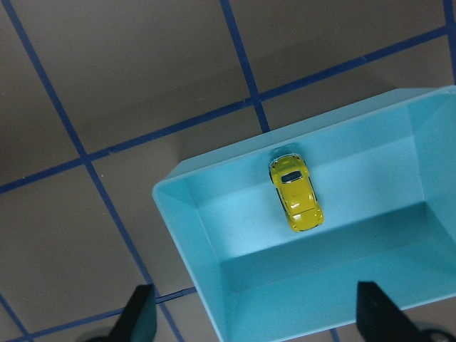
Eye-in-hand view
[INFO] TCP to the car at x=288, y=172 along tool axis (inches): 10
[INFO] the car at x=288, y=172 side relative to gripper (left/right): right
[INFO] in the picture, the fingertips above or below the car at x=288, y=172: below
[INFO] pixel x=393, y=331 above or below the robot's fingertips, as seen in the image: below
